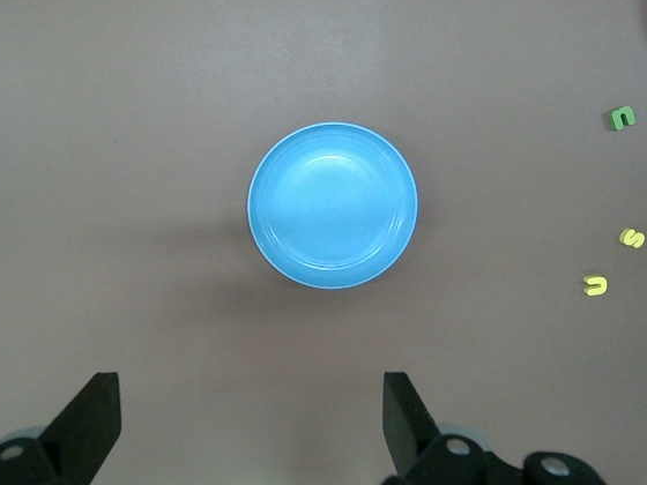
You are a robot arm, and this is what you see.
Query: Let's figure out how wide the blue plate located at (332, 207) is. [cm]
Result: Somewhere near 19.6 cm.
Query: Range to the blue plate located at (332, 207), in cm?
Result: The depth is 53.8 cm.
